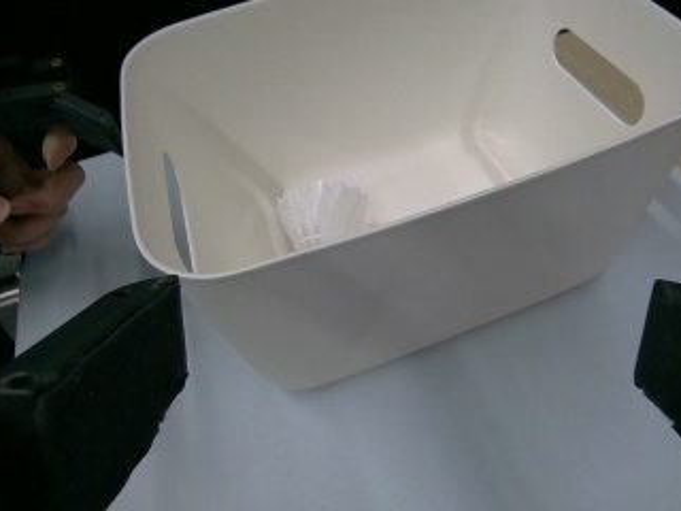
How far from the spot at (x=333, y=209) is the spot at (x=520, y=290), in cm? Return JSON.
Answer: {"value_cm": 14.8}
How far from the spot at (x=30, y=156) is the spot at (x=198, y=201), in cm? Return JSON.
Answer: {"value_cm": 9.3}
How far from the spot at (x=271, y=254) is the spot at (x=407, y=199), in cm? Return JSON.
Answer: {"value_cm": 11.2}
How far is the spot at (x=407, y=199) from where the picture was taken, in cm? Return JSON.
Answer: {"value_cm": 35.7}
